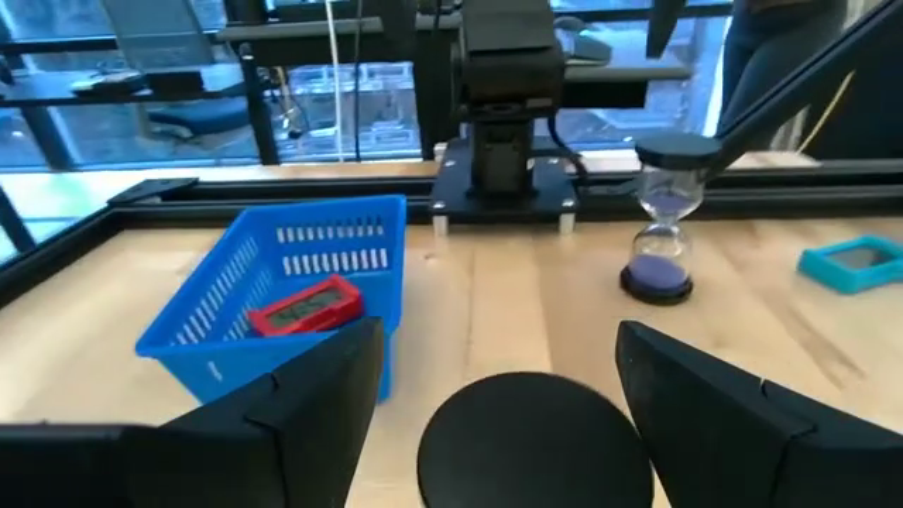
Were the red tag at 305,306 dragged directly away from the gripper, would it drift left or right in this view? left
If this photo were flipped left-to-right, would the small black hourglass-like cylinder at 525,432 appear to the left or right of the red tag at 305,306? left
